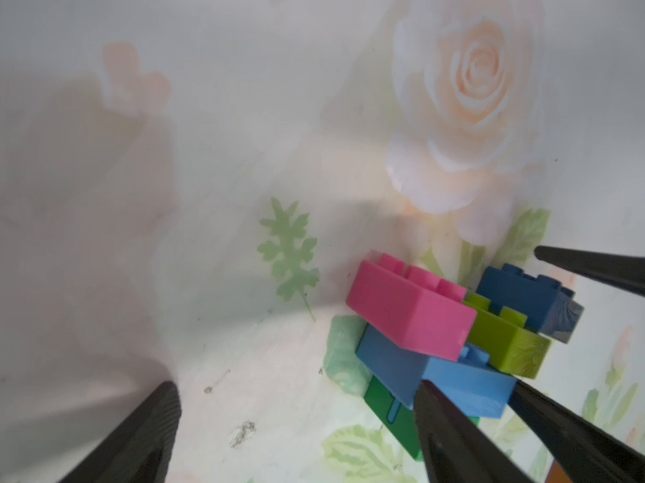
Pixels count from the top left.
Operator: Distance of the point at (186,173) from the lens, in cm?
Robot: The depth is 8.2 cm.
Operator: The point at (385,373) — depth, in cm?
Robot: About 11.9 cm.
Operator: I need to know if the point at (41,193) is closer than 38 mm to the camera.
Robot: No.
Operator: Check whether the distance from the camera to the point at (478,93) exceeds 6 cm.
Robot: Yes.
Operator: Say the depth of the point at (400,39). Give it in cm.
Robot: Roughly 10.8 cm.
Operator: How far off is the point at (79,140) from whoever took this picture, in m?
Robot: Around 0.068 m.
